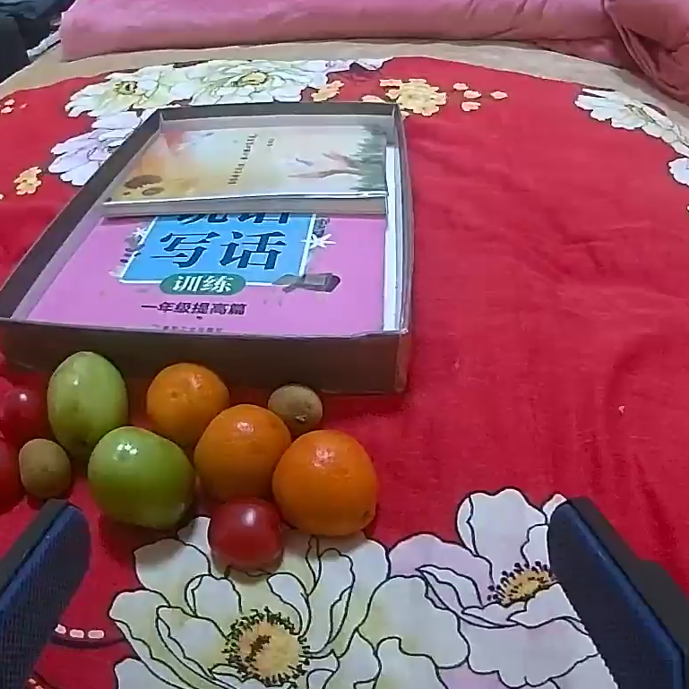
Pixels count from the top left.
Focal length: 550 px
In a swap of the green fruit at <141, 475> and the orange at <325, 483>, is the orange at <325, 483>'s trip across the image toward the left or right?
left
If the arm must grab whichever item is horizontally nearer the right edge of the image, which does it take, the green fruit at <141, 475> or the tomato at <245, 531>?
the tomato
